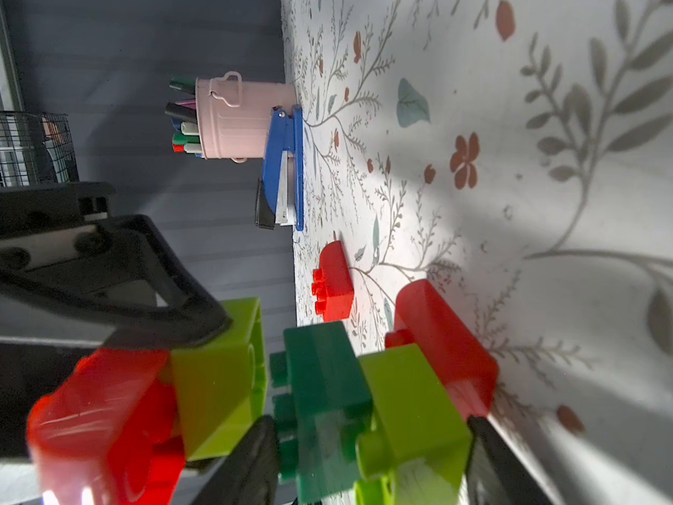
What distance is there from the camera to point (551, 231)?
0.07 metres

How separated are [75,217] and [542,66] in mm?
163

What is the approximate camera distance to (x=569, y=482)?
0.08 metres

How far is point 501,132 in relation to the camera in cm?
8.6

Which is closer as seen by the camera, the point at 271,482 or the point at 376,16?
the point at 271,482

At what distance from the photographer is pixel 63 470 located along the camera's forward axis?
75 mm

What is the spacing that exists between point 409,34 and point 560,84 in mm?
81

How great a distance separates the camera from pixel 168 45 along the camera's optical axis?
1.745ft

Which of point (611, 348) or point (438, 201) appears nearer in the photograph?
point (611, 348)

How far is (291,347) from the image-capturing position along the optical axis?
108 mm

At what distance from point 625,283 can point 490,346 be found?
0.05m

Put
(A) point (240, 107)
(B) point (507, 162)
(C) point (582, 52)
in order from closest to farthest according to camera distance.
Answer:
(C) point (582, 52)
(B) point (507, 162)
(A) point (240, 107)

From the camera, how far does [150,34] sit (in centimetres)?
52.5

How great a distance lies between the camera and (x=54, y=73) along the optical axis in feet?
1.71

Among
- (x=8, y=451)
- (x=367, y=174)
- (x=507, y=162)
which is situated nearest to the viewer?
(x=507, y=162)

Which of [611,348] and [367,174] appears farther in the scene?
[367,174]

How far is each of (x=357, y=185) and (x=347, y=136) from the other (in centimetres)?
3.6

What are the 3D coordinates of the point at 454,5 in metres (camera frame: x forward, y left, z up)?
(0.101, -0.036, 0.070)

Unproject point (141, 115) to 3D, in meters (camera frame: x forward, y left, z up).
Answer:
(0.553, 0.281, 0.189)

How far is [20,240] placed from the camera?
0.12m

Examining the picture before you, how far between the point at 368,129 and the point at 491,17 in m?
0.10

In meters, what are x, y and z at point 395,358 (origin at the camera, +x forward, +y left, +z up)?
(0.102, -0.017, -0.028)

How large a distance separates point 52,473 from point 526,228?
10.9 centimetres
